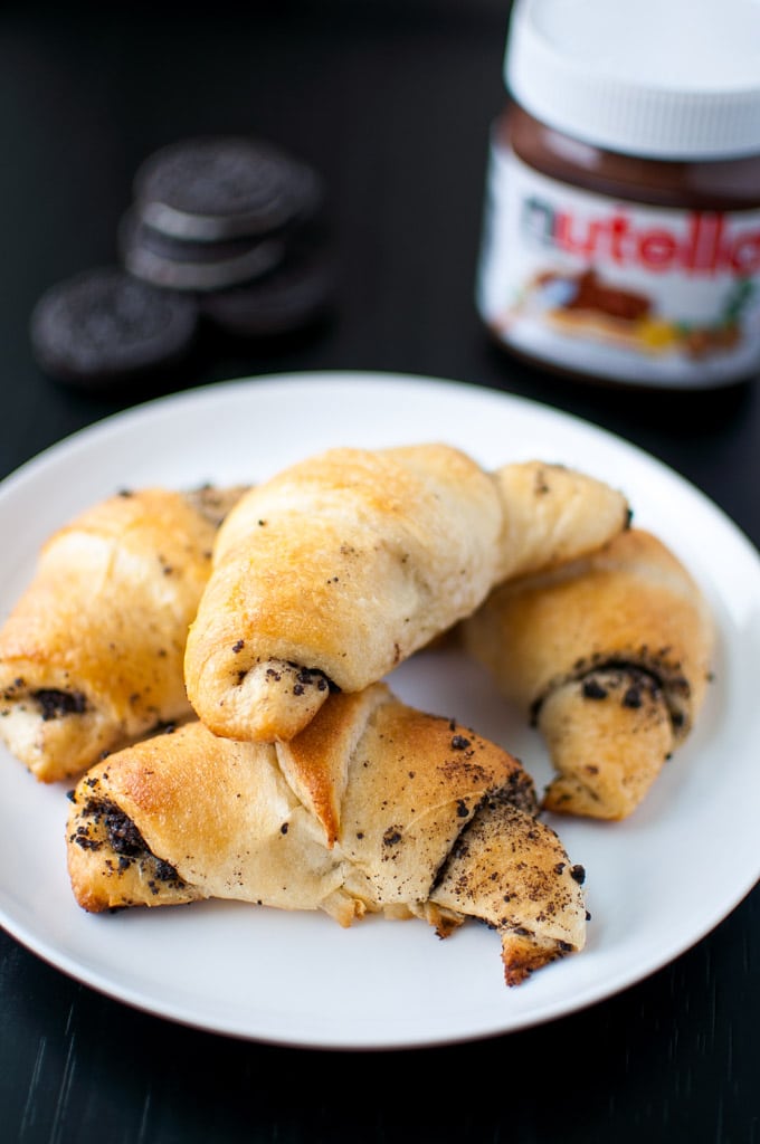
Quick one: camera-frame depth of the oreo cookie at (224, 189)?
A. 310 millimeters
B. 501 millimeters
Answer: B. 501 millimeters
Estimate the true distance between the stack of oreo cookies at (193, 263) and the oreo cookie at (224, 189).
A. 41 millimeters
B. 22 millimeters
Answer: B. 22 millimeters
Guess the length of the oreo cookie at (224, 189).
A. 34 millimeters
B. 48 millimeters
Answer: B. 48 millimeters
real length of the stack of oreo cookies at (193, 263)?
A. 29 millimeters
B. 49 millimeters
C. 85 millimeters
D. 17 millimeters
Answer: C. 85 millimeters
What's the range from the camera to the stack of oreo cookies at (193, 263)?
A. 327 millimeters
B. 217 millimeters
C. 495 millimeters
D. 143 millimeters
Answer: C. 495 millimeters
